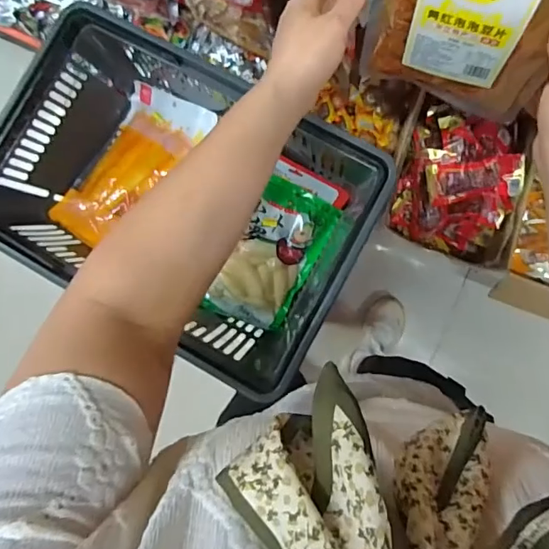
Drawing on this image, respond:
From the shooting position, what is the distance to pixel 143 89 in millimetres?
738

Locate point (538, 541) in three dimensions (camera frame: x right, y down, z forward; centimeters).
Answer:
(9.7, 9.6, 18.6)

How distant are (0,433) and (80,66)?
1.863 ft

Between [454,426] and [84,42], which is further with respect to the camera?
[84,42]

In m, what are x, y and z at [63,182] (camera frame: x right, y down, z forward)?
(-0.319, -0.145, 0.738)

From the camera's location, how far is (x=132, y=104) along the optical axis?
75.6cm

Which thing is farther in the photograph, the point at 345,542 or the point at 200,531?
the point at 200,531

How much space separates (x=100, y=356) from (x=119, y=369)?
1.3 cm

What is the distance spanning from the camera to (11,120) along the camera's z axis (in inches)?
23.82

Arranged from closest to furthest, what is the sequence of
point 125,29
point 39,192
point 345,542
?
point 345,542
point 125,29
point 39,192

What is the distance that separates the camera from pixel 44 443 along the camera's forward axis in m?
0.218

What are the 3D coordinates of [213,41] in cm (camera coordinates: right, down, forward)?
(-13.0, -49.7, 96.9)

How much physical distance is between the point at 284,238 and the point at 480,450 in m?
0.545

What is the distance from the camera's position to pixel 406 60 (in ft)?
1.474

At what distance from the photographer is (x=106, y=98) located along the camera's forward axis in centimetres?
70.4

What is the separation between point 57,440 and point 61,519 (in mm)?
32

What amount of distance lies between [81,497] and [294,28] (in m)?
0.306

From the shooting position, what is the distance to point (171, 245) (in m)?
0.298

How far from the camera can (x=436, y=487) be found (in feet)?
0.679

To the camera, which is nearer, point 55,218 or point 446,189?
point 55,218

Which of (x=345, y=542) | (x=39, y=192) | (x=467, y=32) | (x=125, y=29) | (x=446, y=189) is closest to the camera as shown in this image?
(x=345, y=542)

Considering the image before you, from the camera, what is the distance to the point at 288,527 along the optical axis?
0.605 feet

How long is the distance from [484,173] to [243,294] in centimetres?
52.4
